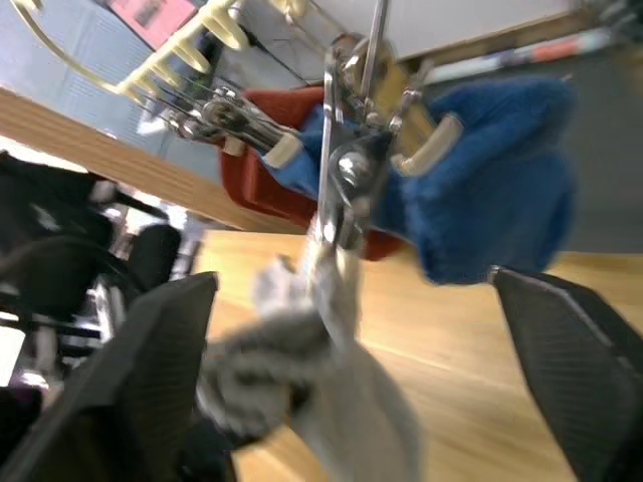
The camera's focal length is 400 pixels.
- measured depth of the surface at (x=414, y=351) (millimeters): 330
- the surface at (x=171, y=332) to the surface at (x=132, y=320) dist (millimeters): 7
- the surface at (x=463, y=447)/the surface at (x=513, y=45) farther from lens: surface at (x=513, y=45)
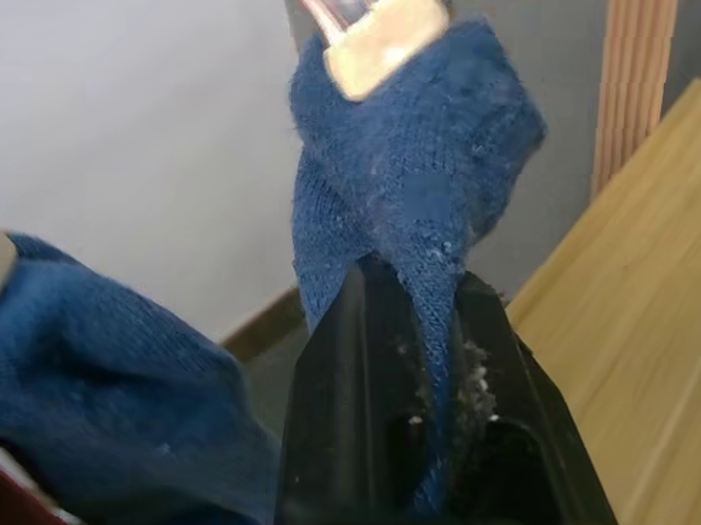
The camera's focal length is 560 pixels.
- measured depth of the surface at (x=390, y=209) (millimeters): 83
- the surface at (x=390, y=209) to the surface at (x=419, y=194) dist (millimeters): 5
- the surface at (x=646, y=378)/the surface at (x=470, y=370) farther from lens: surface at (x=646, y=378)
